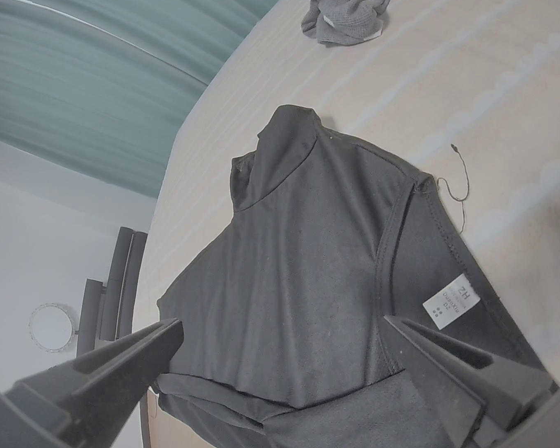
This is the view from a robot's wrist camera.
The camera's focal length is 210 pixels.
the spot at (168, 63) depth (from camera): 115 cm.
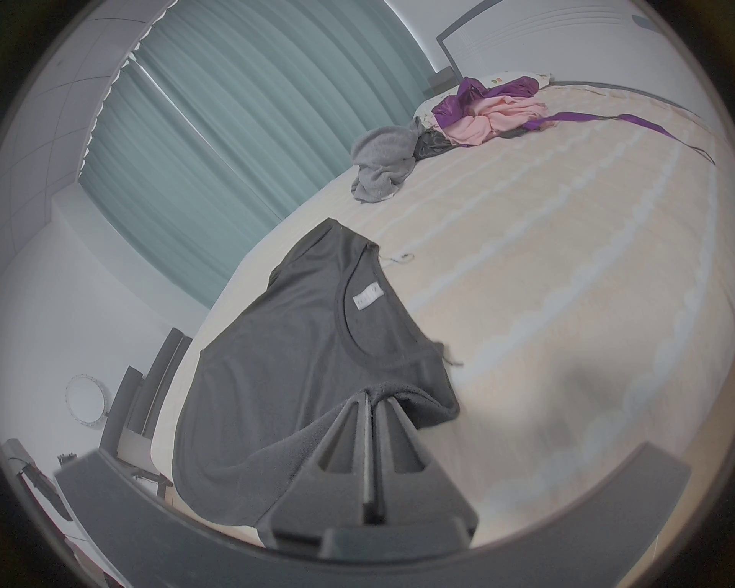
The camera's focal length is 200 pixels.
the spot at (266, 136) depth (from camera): 114 cm.
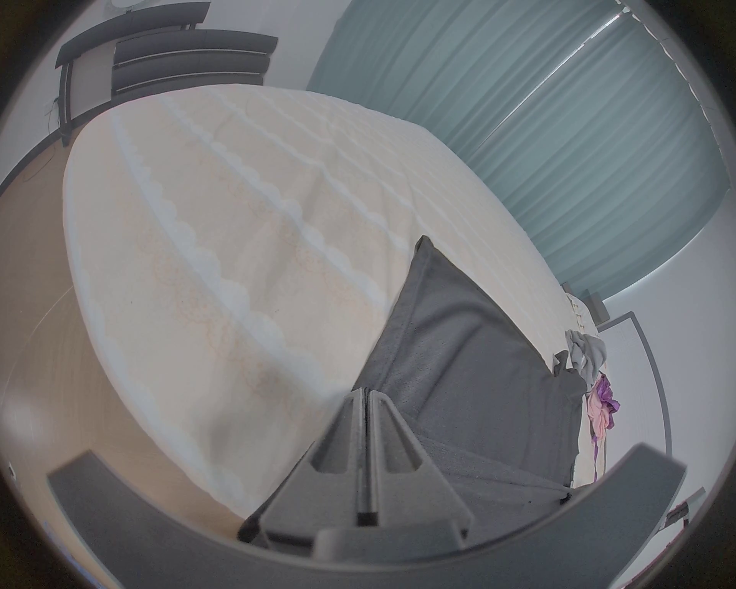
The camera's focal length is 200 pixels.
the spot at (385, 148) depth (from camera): 35 cm.
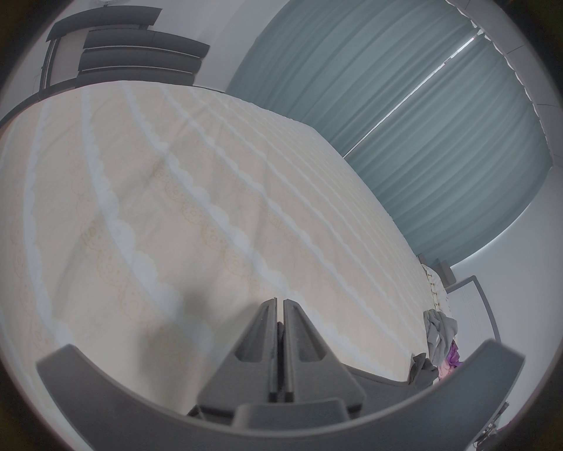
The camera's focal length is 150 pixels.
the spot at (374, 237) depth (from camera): 42 cm.
